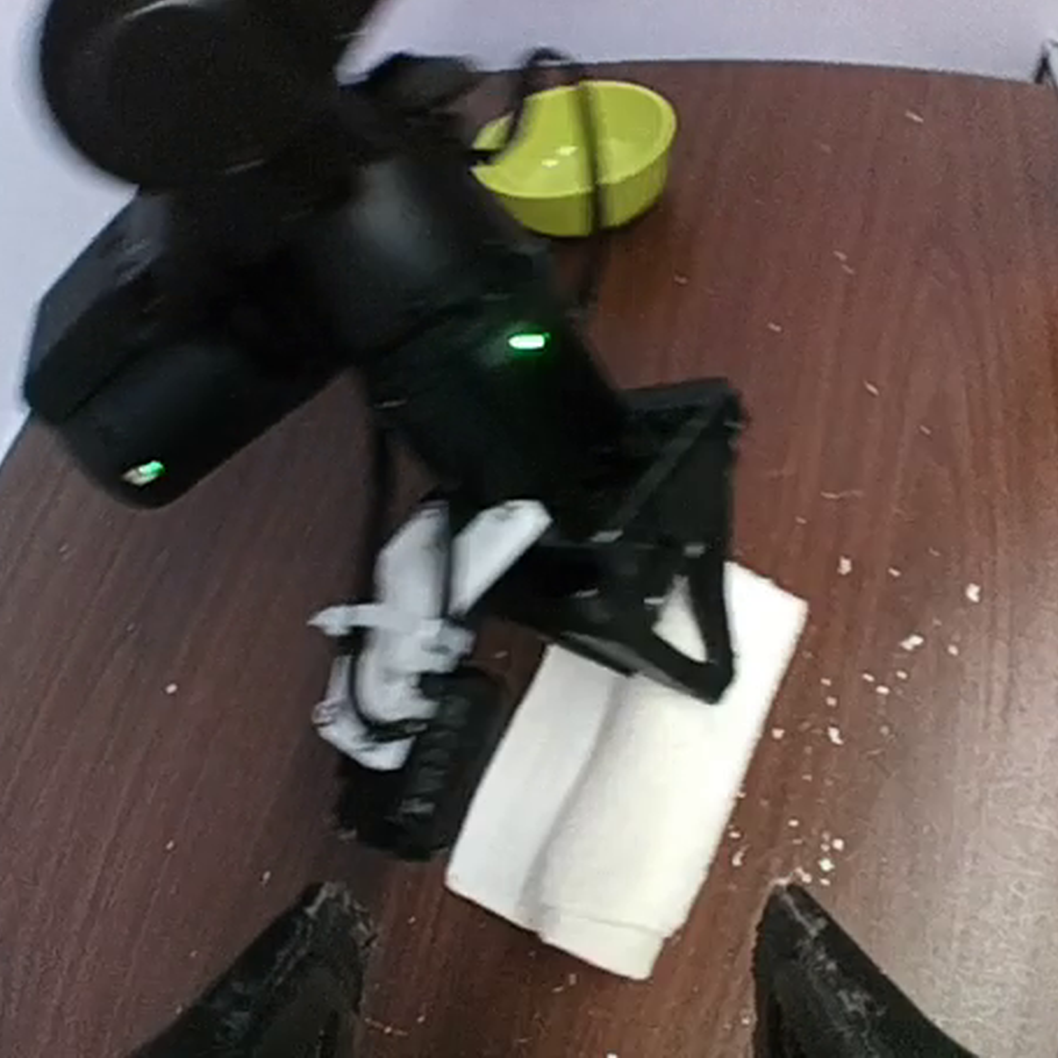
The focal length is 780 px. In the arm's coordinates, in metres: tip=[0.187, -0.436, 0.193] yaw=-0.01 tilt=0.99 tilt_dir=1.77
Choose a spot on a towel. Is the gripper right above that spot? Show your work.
Towel: at (628, 782)
Going straight down, the gripper lands at: (709, 933)
Gap right in the picture ≈ -0.019 m
Gap up in the picture ≈ 0.050 m
Picture right, in the arm's axes = (cos(yaw), sin(yaw)) = (cos(-0.01), sin(-0.01)) = (1.000, -0.010)
Picture up, in the arm's axes = (-sin(yaw), cos(yaw)) = (0.010, 1.000)
Move = gap right * picture right + gap up * picture up = -0.019 * (1.000, -0.010) + 0.050 * (0.010, 1.000) = (-0.018, 0.050) m
New position = tip + move = (0.187, -0.436) + (-0.018, 0.050) = (0.169, -0.386) m
Distance to move = sqrt((-0.018)^2 + 0.050^2) = 0.053 m
Lined up (within 0.02 m)? 0.053 >= 0.02, so no
